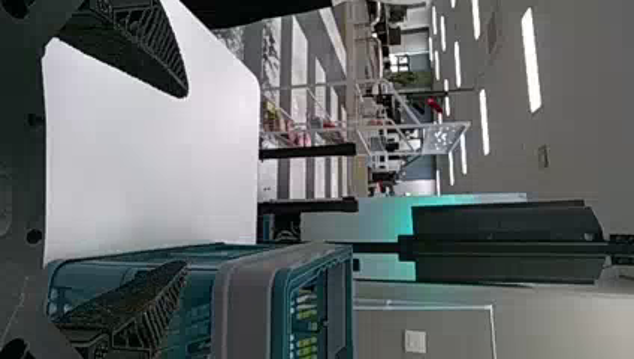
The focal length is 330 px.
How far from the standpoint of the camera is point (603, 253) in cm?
121.4

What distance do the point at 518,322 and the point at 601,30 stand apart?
2841 millimetres

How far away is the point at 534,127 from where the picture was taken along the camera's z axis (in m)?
4.030

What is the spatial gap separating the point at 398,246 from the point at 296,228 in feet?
3.704

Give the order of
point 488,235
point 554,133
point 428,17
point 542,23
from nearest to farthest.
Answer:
point 488,235, point 554,133, point 542,23, point 428,17

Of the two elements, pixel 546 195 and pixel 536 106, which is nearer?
pixel 546 195

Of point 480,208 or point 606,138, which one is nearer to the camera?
point 480,208

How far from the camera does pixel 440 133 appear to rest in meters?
1.792

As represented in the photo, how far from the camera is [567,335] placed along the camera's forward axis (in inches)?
73.08

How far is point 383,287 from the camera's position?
2167 mm

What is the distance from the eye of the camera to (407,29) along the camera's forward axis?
6.329m

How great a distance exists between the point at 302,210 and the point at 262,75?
4.783ft

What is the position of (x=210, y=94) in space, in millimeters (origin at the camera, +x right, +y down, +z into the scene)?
(-193, -151, 584)

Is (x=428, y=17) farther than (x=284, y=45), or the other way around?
(x=428, y=17)

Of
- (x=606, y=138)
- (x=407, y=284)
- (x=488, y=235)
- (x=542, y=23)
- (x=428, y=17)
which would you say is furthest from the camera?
(x=428, y=17)

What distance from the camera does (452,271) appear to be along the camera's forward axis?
4.690 feet

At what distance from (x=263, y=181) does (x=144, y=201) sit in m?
2.393

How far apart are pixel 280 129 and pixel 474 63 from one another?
5554mm

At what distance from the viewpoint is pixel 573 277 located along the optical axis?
1.331m

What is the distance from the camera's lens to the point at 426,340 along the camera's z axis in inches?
80.53

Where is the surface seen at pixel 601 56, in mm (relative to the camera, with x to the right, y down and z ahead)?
(2590, -1112, 2920)

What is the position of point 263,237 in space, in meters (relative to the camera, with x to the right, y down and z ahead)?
(-0.392, 0.433, 2.387)

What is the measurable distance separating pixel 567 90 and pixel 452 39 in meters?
3.240
